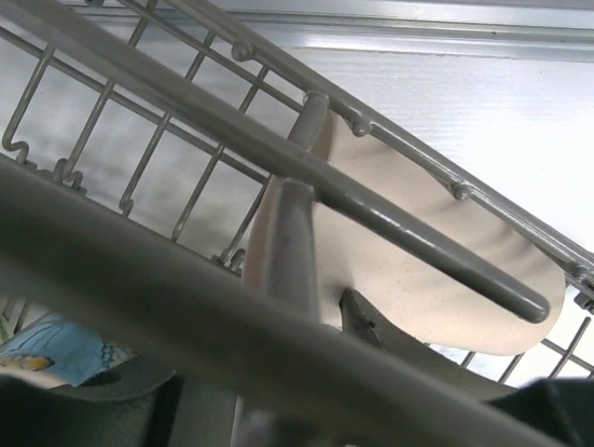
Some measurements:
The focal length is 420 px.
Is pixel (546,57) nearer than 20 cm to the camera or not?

No.

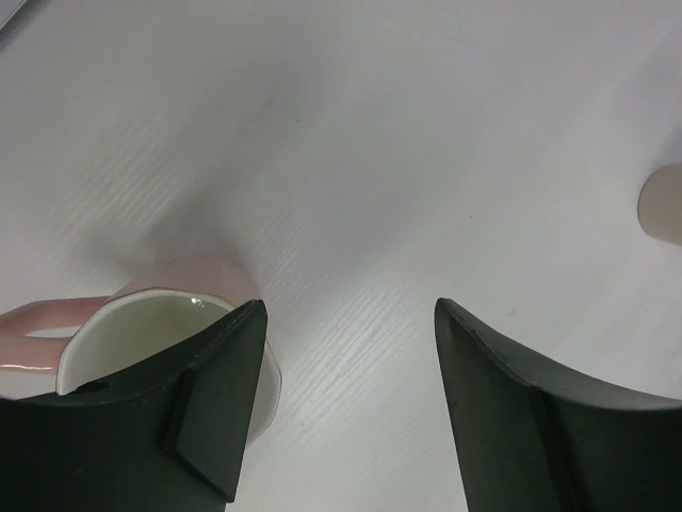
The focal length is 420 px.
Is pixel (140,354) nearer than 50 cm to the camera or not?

Yes.

